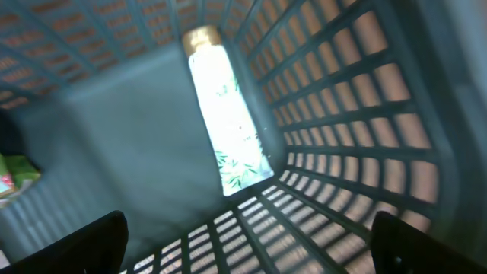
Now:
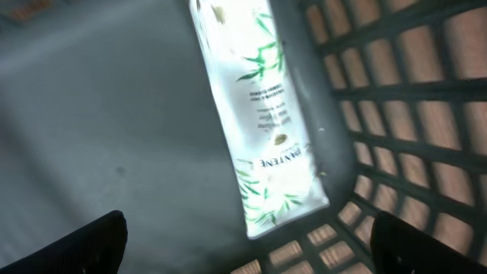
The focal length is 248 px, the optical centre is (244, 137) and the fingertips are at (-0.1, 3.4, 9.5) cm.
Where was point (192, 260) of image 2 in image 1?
[187, 216]
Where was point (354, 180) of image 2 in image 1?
[286, 157]
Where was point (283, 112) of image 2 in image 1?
[239, 114]
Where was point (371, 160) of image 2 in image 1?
[292, 141]
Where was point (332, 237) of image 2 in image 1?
[278, 192]
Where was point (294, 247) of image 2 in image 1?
[254, 200]
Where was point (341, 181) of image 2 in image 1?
[279, 159]
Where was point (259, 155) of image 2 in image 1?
[227, 138]
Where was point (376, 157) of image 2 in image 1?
[294, 139]
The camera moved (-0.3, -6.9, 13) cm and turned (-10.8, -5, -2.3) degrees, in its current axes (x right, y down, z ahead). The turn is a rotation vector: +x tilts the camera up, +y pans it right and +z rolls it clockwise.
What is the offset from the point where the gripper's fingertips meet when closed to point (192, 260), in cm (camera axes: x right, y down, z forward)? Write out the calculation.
Match in image 1: (187, 216)
Lens distortion: small
With the camera's turn undone = (187, 216) rotated by (10.8, 5, 2.3) degrees = (209, 164)
Disparity in y = 164 - 260 = -96 px
Pixels from centre = 164 - 137 = 27 px
Depth = (focal length · move down - pixels from centre · move ahead) / disparity = (248 · (-6.9) - 27 · 13) / (-96) = (-1711.2 - 351) / (-96) = -2062.2 / (-96) = 21.5 cm
Right of the camera = (x - centre x) · depth / focal length = (192 - 244) · 21.5 / 248 = -4.5 cm
Down from the camera = (y - centre y) · depth / focal length = (260 - 137) · 21.5 / 248 = 10.7 cm
From the fingertips = (right, down, depth) - fingertips = (-4.5, 10.7, 21.5) - (-0.1, 3.4, 9.5) = (-4.4, 7.3, 12.0) cm
Would the fingertips close on that exact spot? no
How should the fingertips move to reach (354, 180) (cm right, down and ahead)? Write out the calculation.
Match in image 1: (286, 157)
Lens distortion: small
With the camera's turn undone = (286, 157) rotated by (10.8, 5, 2.3) degrees = (309, 112)
Disparity in y = 112 - 180 = -68 px
Pixels from centre = 112 - 137 = -25 px
Depth = (focal length · move down - pixels from centre · move ahead) / disparity = (248 · (-6.9) - (-25) · 13) / (-68) = (-1711.2 - (-325)) / (-68) = -1386.2 / (-68) = 20.4 cm
Right of the camera = (x - centre x) · depth / focal length = (354 - 244) · 20.4 / 248 = 9.0 cm
Down from the camera = (y - centre y) · depth / focal length = (180 - 137) · 20.4 / 248 = 3.5 cm
From the fingertips = (right, down, depth) - fingertips = (9.0, 3.5, 20.4) - (-0.1, 3.4, 9.5) = (9.1, 0.1, 10.9) cm
Would the fingertips close on that exact spot? no
